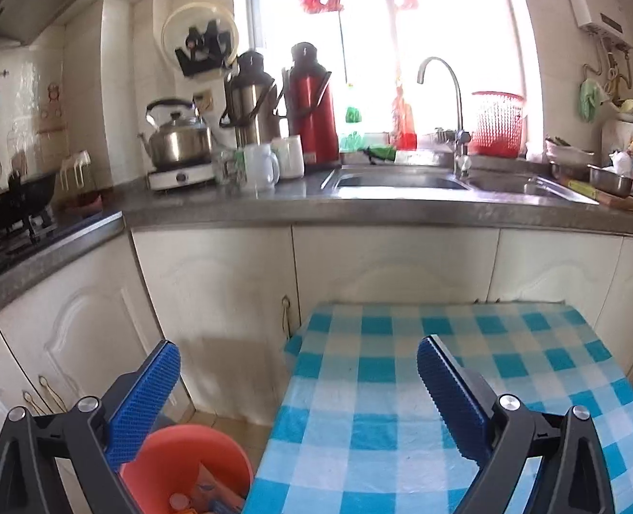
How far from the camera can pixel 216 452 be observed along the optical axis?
1.294 feet

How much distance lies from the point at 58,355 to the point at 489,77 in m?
1.60

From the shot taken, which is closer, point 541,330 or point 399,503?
point 399,503

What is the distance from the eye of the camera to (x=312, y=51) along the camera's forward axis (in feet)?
2.40

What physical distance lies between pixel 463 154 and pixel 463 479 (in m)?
0.83

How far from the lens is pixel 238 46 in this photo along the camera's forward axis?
845mm

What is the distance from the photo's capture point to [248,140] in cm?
84.4

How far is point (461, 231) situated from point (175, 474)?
696mm

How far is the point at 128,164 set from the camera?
0.89 meters

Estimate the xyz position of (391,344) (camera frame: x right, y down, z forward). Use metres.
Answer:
(0.125, 0.143, 0.461)

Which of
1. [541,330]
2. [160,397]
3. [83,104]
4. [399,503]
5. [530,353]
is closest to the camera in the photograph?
[160,397]

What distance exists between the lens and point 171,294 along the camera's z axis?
26.79 inches

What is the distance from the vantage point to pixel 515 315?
48.7cm

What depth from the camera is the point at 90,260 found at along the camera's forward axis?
1.668 ft

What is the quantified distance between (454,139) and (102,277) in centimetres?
104.1

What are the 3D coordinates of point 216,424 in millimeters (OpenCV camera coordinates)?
(-343, 594, 878)

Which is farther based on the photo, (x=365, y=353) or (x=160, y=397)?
(x=365, y=353)
